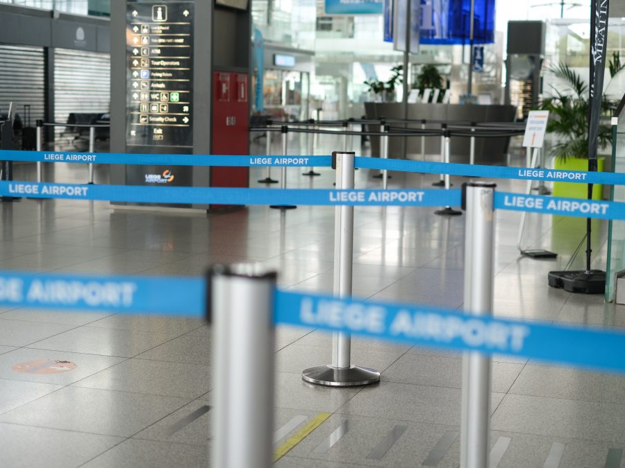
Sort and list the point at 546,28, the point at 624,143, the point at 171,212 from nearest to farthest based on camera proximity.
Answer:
the point at 624,143, the point at 171,212, the point at 546,28

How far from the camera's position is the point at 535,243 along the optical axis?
9630 millimetres

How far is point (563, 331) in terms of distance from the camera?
1910 millimetres

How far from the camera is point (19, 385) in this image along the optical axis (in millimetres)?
4578

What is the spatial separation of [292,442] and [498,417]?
1032mm

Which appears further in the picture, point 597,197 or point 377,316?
point 597,197

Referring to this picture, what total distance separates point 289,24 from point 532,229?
26.3m

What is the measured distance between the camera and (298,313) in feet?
6.30

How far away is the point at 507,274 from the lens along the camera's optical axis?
783cm

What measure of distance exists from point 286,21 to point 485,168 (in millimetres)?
31173

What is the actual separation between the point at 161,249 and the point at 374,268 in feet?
7.06

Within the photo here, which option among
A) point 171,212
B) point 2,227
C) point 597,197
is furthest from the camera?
point 597,197

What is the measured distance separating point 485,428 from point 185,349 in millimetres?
2545

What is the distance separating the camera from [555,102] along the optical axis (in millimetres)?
14859

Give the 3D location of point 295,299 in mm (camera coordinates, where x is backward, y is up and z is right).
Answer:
(-1919, -139, -36)

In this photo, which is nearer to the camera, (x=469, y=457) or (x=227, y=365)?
(x=227, y=365)

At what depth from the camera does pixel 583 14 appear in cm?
2092

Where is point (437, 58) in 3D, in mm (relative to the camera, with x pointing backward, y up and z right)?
(-35073, 6790, 4844)

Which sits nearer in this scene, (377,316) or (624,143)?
(377,316)

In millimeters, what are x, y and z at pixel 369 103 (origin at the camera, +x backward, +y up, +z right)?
(-22634, 3251, 1410)

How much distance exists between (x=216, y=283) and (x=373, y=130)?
21.5m

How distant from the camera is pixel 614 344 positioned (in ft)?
6.11

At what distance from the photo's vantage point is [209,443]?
12.5 feet
